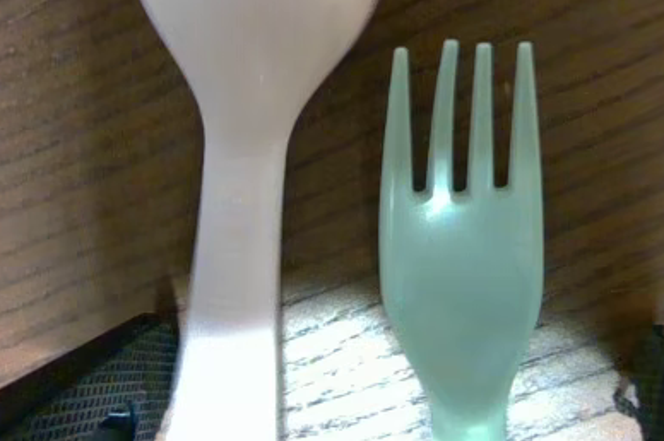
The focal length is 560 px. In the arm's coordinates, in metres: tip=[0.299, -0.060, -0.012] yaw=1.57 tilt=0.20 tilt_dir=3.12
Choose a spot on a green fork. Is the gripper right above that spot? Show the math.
Green fork: at (457, 250)
Spot straight below the gripper: (399, 357)
Offset right in the picture: about 0.009 m
Offset up in the picture: about 0.023 m
Picture right, in the arm's axes = (cos(yaw), sin(yaw)) = (cos(1.57), sin(1.57)) = (0.001, 1.000)
Picture up, in the arm's axes = (-sin(yaw), cos(yaw)) = (-1.000, 0.001)
Move = offset right * picture right + offset up * picture up = 0.009 * (0.001, 1.000) + 0.023 * (-1.000, 0.001) = (-0.023, 0.009) m
Goal = tip + move = (0.299, -0.060) + (-0.023, 0.009) = (0.276, -0.051) m
Distance to move = sqrt((-0.023)^2 + 0.009^2) = 0.025 m
Lined up (within 0.02 m)? 0.025 >= 0.02, so no
